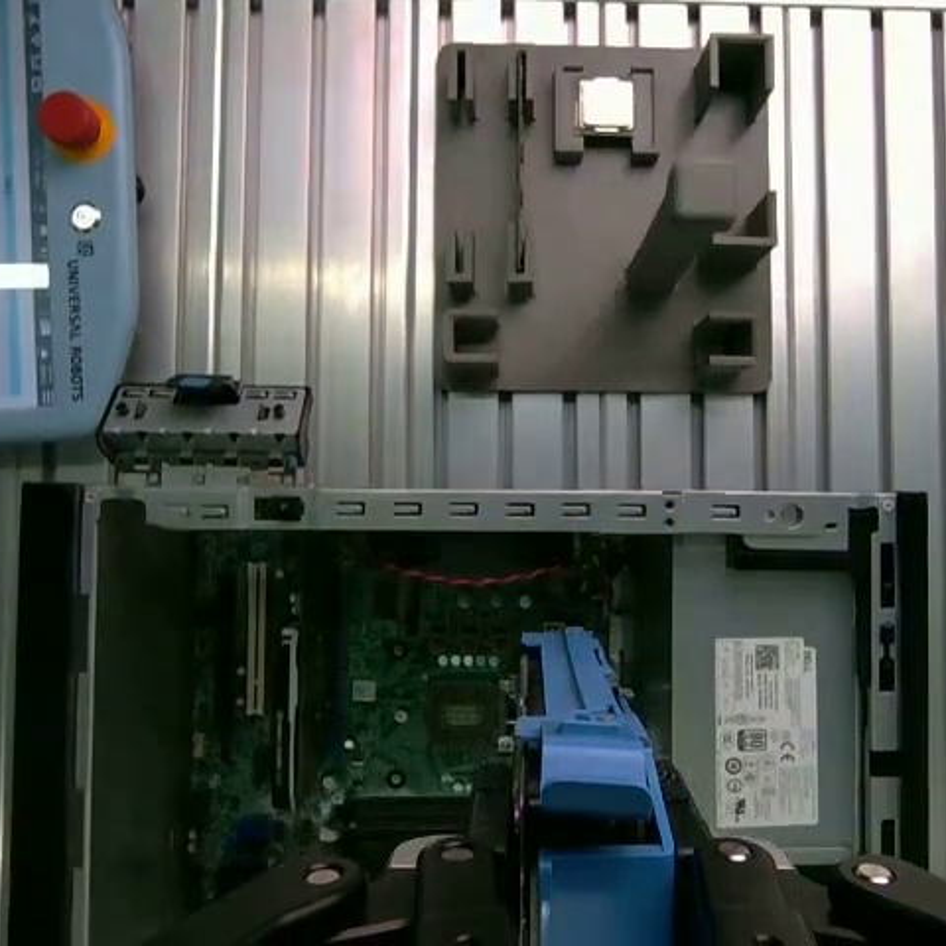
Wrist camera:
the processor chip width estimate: 1.3 inches
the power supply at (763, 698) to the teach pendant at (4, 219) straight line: 18.8 inches
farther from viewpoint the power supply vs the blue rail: The power supply
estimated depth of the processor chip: 18.4 inches
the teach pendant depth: 17.3 inches
